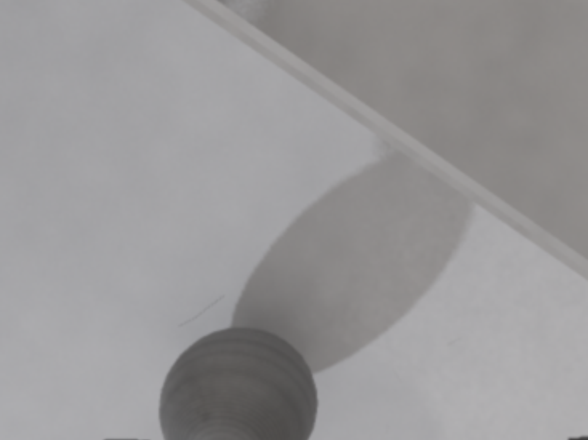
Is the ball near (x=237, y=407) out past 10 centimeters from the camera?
Yes.
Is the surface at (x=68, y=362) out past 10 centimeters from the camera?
Yes.
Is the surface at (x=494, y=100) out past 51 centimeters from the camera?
Yes.
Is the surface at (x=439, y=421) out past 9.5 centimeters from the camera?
Yes.
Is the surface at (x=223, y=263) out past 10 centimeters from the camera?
Yes.
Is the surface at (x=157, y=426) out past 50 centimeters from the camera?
No.
